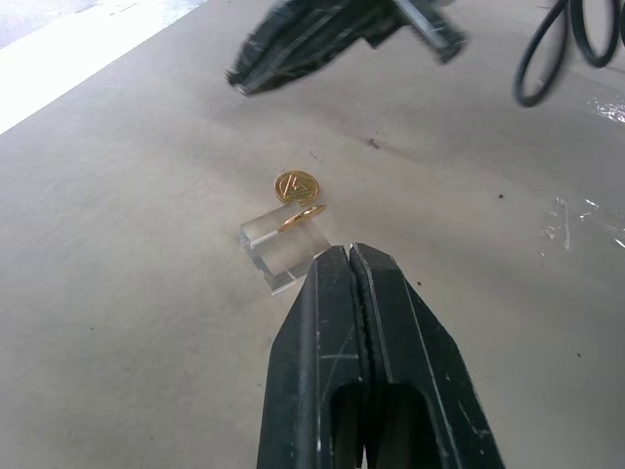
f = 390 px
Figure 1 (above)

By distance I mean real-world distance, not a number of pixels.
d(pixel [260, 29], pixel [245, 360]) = 5.4 inches
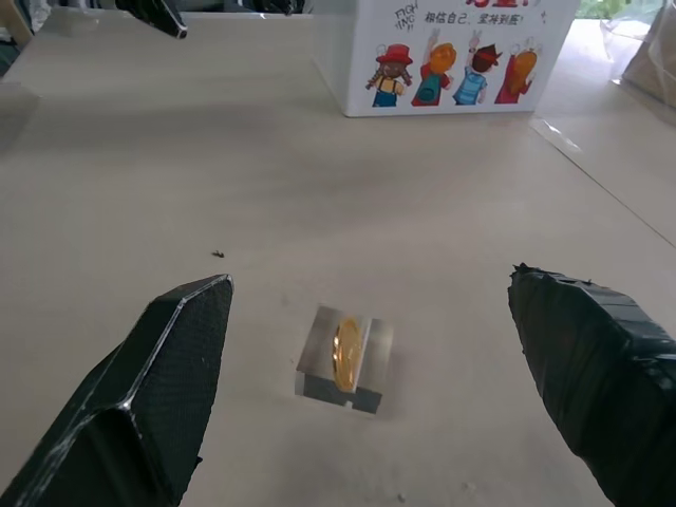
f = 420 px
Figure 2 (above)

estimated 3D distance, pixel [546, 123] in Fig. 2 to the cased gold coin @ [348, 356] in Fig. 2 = 11.9 inches
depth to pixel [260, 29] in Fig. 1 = 6.5 inches
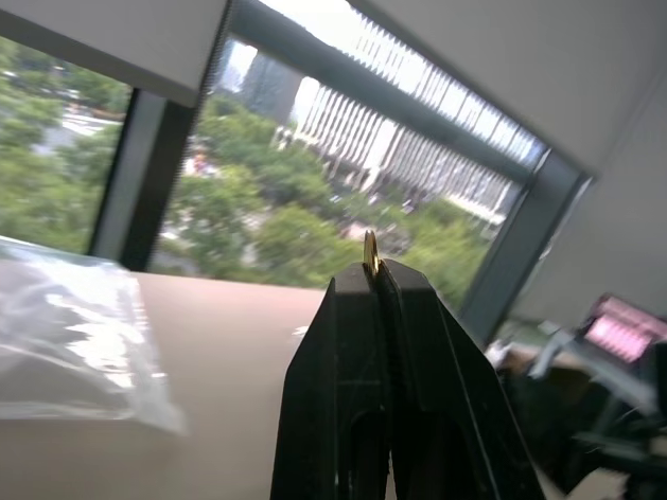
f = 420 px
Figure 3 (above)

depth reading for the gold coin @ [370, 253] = 4.0 inches
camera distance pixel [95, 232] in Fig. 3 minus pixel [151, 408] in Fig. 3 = 23.8 inches
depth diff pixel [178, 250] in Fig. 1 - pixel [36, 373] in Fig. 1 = 1.5 inches
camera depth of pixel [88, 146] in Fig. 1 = 7.7 inches
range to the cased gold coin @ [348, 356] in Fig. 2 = 5.8 inches
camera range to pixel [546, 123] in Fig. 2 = 13.7 inches
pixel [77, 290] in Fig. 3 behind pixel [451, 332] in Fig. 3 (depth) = 12.4 inches
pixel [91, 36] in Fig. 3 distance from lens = 23.4 inches
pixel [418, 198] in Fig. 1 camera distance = 8.0 inches
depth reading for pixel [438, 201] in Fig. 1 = 8.0 inches
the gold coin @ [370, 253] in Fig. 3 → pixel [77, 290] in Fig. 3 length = 14.7 inches
